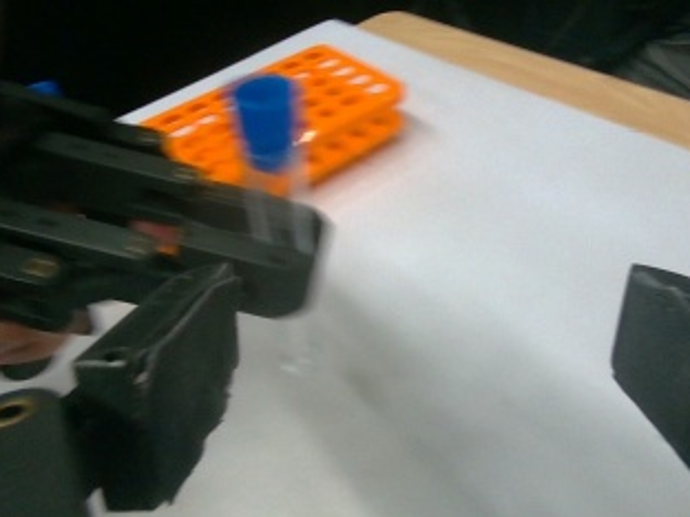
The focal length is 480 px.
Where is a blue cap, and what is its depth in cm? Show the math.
Location: (266, 93)
Endpoints: (264, 76), (264, 171)
Size in pixels = 171 − 76 = 95 px
Actual size ≈ 2.2 cm
Depth = focal length × actual size / size in pixels = 480 × 2.2 / 95 = 11.1 cm
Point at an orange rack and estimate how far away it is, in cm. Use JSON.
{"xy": [350, 96], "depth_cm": 37.0}
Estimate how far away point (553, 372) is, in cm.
24.7
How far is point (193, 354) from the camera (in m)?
0.074
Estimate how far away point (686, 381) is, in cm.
7.1
